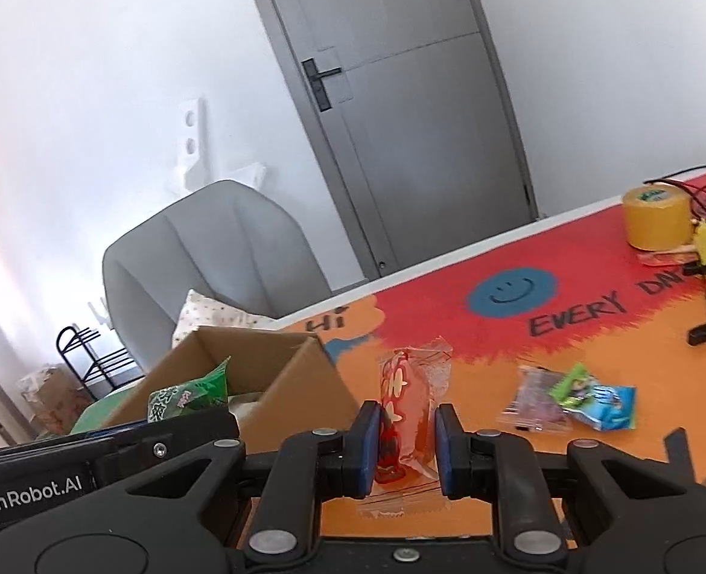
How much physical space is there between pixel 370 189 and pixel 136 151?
3.578 ft

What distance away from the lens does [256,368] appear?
378 mm

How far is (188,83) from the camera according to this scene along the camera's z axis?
1715mm

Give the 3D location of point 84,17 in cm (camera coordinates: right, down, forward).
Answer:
(-128.8, -123.9, 153.5)

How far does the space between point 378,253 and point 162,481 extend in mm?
2027

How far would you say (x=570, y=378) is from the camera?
0.279 metres

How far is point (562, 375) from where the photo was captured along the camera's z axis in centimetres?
29.0

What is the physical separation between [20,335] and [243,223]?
219.5 centimetres

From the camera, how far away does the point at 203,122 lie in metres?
1.766

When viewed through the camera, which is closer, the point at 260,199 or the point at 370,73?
the point at 260,199

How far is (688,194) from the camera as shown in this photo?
372 mm

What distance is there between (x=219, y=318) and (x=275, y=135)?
1.141m

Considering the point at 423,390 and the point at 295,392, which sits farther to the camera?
the point at 295,392

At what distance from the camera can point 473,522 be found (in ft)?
0.739

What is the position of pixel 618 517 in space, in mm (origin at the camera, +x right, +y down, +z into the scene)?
(40, 36, 54)

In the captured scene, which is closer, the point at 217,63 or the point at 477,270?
the point at 477,270

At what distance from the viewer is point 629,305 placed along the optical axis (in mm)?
353

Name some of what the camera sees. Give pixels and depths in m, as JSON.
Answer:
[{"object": "orange-red sweet", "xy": [408, 407], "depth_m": 0.129}, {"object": "yellow tape roll", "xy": [656, 216], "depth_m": 0.382}, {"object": "box", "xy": [303, 382], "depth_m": 0.295}]
